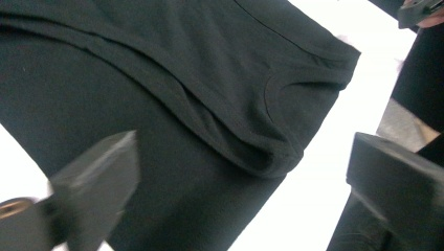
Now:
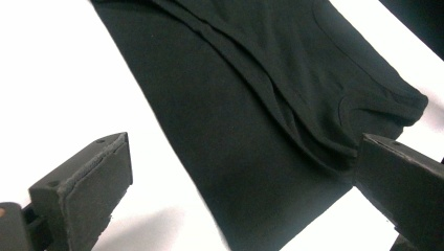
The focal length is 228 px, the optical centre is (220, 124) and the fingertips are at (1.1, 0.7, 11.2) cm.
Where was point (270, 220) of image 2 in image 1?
[195, 244]
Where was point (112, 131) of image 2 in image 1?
out of view
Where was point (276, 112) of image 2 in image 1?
[190, 118]
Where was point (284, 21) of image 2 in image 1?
[193, 7]
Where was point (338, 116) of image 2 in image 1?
[264, 102]
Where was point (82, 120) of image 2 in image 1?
out of view
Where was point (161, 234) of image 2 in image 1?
out of view
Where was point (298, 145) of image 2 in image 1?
[218, 151]
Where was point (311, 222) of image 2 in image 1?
[243, 230]
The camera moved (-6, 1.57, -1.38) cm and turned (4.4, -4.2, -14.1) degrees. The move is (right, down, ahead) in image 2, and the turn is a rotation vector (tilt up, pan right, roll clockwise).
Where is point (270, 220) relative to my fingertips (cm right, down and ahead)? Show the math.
Same point in image 1: (195, 244)
Lens distortion: small
With the camera's turn undone = (195, 244) rotated by (-4.4, 4.2, 14.1) degrees = (179, 258)
Shift in x = 179 − 270 = -91 px
Pixels from centre = 179 − 220 = -41 px
Depth = (focal length × move right − pixels from centre × move ahead) ÷ shift = (228 × (-6) − (-41) × (-1.38)) ÷ (-91) = (-1368 − 56.58) ÷ (-91) = -1424.58 ÷ (-91) = 15.7 cm
Right of the camera = (x − centre x) × depth ÷ focal length = (270 − 220) × 15.7 ÷ 228 = 3.4 cm
Down from the camera = (y − centre y) × depth ÷ focal length = (220 − 124) × 15.7 ÷ 228 = 6.6 cm
From the fingertips = (right, down, depth) − fingertips = (3.4, 6.6, 15.7) − (1.1, 0.7, 11.2) = (2.3, 5.9, 4.5) cm
Is that point where the fingertips would close? no
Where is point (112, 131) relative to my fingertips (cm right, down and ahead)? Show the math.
Same point in image 1: out of view, so can't triangulate
Estimated depth ≈ 13.9 cm
Right of the camera = (x − centre x) × depth ÷ focal length = (112 − 220) × 13.9 ÷ 228 = -6.6 cm
Down from the camera = (y − centre y) × depth ÷ focal length = (131 − 124) × 13.9 ÷ 228 = 0.4 cm
From the fingertips = (right, down, depth) − fingertips = (-6.6, 0.4, 13.9) − (1.1, 0.7, 11.2) = (-7.7, -0.3, 2.7) cm
Is that point where the fingertips would close? no
